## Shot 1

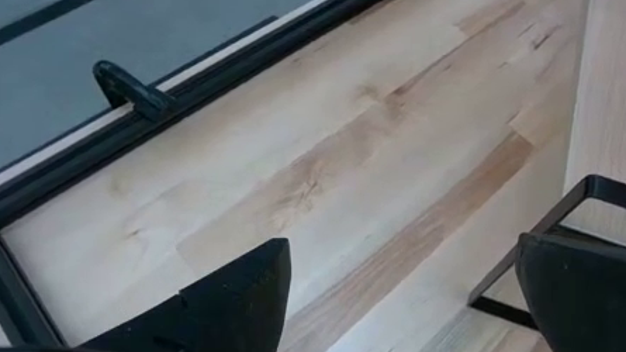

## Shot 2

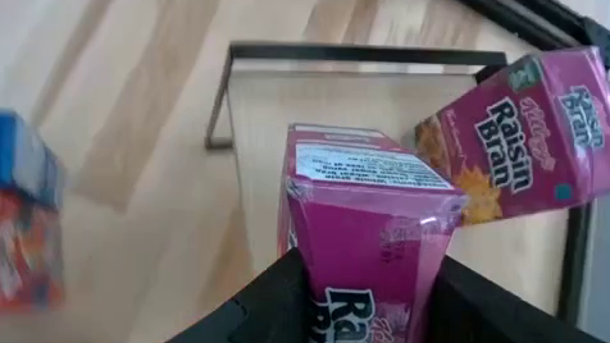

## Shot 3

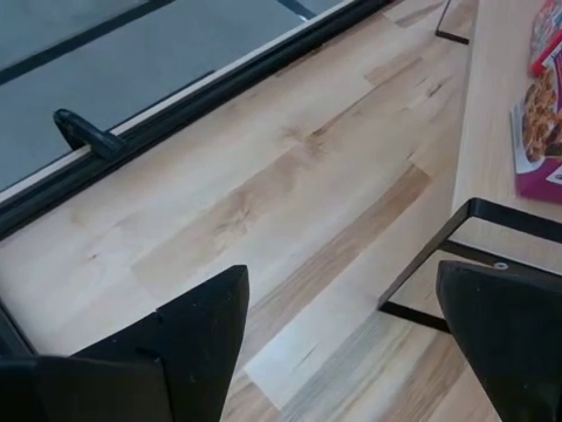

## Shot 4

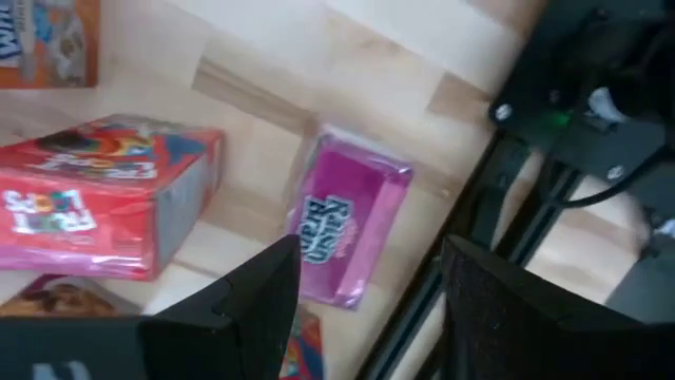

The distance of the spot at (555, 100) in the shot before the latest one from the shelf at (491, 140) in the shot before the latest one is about 44 mm.
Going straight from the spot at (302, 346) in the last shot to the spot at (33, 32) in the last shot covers 250 mm.
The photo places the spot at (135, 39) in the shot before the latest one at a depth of 1564 mm.
